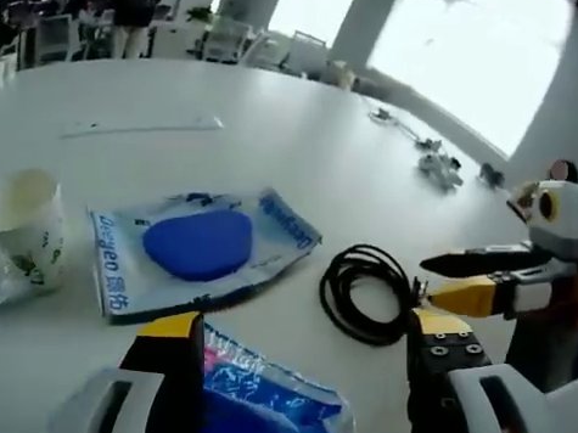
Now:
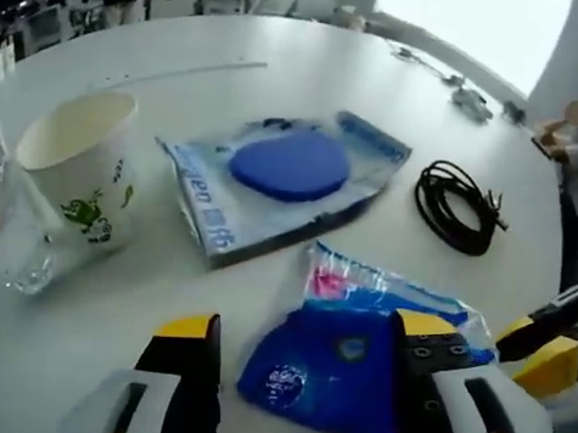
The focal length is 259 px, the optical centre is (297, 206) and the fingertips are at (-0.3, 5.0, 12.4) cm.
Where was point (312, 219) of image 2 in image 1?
[191, 300]
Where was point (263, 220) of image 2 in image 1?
[156, 293]
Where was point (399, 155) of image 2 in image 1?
[307, 240]
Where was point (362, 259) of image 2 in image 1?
[240, 341]
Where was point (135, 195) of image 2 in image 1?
[63, 254]
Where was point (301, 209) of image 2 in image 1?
[191, 288]
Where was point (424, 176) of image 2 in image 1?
[335, 262]
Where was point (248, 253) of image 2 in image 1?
[139, 318]
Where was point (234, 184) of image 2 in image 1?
[142, 256]
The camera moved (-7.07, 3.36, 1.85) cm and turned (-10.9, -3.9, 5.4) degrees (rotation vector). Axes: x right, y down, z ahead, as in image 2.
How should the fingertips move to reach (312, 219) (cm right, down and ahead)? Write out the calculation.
Match in image 1: (191, 300)
Lens distortion: too large to triangulate
Estimated depth ≈ 17.3 cm
Right of the camera = (x - centre x) * depth / focal length = (312 - 297) * 17.3 / 259 = 1.0 cm
Down from the camera = (y - centre y) * depth / focal length = (219 - 206) * 17.3 / 259 = 0.9 cm
From the fingertips = (right, down, depth) - fingertips = (1.0, 0.9, 17.3) - (-0.3, 5.0, 12.4) = (1.3, -4.1, 4.9) cm
If I closed now, would that point be between the fingertips? no
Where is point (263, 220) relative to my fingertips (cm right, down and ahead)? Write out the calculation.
Match in image 1: (156, 293)
Lens distortion: too large to triangulate
Estimated depth ≈ 17.1 cm
Right of the camera = (x - centre x) * depth / focal length = (263 - 297) * 17.1 / 259 = -2.2 cm
Down from the camera = (y - centre y) * depth / focal length = (220 - 206) * 17.1 / 259 = 0.9 cm
From the fingertips = (right, down, depth) - fingertips = (-2.2, 0.9, 17.1) - (-0.3, 5.0, 12.4) = (-1.9, -4.1, 4.7) cm
If I closed now, would that point be between the fingertips? no
